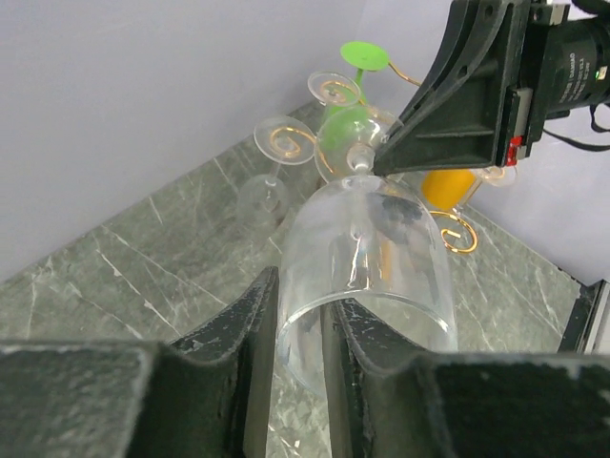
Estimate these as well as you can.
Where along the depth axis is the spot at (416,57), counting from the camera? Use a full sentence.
The spot at (416,57) appears at a camera distance of 29.5 inches.
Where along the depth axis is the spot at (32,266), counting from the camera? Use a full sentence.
The spot at (32,266) appears at a camera distance of 21.4 inches.
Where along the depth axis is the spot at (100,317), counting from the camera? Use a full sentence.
The spot at (100,317) appears at a camera distance of 20.6 inches.
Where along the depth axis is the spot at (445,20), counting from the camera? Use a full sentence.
The spot at (445,20) appears at a camera distance of 26.7 inches.
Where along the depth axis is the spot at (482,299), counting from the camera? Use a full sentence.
The spot at (482,299) appears at a camera distance of 26.5 inches.
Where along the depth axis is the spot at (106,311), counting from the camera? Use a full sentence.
The spot at (106,311) appears at a camera distance of 20.8 inches.
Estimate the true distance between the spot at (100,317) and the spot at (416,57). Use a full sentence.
The vector from the spot at (100,317) to the spot at (416,57) has a length of 28.9 inches.
